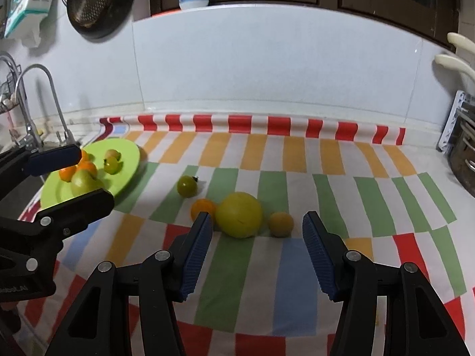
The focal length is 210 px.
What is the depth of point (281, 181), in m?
0.293
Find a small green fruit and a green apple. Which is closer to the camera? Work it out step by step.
Small green fruit: at (187, 185), depth: about 25.6 cm
Green apple: at (81, 183), depth: about 21.1 cm
Depths: 21.1 < 25.6
Closer to the camera: green apple
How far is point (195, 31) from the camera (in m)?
0.311
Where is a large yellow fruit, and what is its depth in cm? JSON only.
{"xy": [240, 214], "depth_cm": 19.7}
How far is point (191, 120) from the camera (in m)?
0.391
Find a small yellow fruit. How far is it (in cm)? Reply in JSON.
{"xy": [281, 223], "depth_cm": 21.1}
